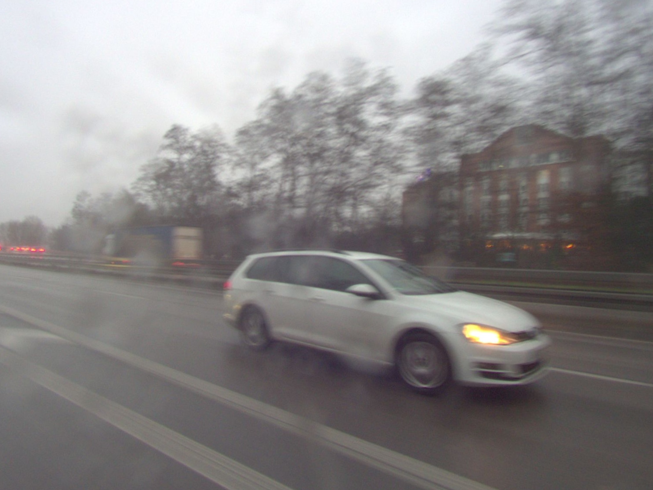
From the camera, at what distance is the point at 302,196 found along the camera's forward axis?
131 ft

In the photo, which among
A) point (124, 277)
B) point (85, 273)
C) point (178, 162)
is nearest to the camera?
point (124, 277)

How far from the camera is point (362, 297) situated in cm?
565

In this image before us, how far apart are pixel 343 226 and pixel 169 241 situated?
1611 cm

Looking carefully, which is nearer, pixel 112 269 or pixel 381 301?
pixel 381 301

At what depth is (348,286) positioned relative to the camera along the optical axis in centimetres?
609

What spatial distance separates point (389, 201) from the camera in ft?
145

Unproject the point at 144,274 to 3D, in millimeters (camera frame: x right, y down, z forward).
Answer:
(-9664, 1523, 22243)

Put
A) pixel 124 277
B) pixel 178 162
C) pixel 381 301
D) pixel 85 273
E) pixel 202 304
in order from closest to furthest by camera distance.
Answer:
pixel 381 301 < pixel 202 304 < pixel 124 277 < pixel 85 273 < pixel 178 162

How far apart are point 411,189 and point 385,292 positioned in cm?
2798

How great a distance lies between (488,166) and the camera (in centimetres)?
3278

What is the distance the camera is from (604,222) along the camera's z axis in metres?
25.0

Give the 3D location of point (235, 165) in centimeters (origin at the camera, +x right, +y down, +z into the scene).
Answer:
(-1321, -1123, 6188)

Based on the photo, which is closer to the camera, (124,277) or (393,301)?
(393,301)

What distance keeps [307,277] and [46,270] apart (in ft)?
117

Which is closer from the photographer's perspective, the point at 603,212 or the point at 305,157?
the point at 603,212

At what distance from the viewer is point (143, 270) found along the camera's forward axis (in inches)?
864

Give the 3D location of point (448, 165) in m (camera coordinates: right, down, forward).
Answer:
(10.28, -6.56, 37.60)

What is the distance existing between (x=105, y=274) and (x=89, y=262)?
9.03 feet

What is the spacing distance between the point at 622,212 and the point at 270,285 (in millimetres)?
31289

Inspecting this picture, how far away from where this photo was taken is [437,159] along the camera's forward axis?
114 feet

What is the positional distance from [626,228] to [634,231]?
0.59m

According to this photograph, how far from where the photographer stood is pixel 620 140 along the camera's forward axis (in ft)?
93.9
